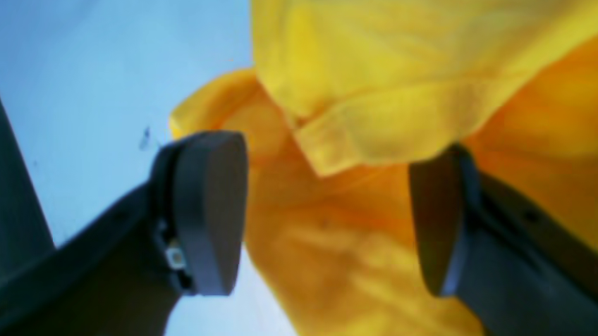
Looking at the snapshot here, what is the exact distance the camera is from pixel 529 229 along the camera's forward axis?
69 mm

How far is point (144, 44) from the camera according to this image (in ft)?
0.80

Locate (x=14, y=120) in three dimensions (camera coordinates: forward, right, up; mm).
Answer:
(282, -197, 33)

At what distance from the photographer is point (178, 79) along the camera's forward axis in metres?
0.23

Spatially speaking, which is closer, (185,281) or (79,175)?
(185,281)

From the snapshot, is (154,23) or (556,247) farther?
(154,23)

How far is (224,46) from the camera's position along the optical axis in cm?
22.1

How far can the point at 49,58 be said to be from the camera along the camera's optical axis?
272mm

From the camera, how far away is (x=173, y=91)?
232 millimetres

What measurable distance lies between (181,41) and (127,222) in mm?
178

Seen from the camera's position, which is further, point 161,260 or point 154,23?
point 154,23

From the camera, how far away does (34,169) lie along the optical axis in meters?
0.27

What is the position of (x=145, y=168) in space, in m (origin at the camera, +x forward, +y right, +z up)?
(0.236, -0.090, -0.001)

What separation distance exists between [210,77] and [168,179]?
0.15 meters

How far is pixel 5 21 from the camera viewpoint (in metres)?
0.29

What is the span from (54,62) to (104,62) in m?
0.04

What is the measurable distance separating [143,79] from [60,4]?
9.1cm
